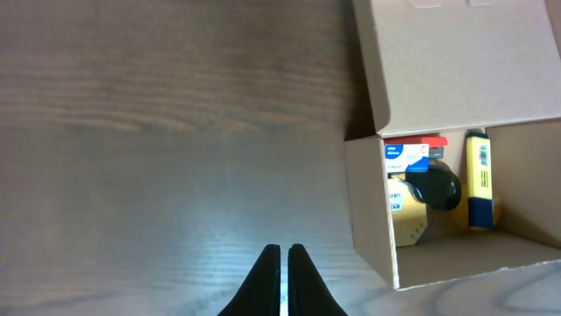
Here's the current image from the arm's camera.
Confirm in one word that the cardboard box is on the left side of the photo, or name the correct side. Right
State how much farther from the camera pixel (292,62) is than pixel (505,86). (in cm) 7.5
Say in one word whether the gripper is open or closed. Closed
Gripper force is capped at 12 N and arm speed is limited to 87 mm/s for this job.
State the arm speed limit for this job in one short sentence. The arm speed limit is 87 mm/s.
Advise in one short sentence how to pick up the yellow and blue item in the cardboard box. Reach in from above and grip it gently across its narrow sides, without hitting the box walls.
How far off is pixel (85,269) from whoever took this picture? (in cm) 31.0
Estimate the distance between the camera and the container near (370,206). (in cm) 27.7
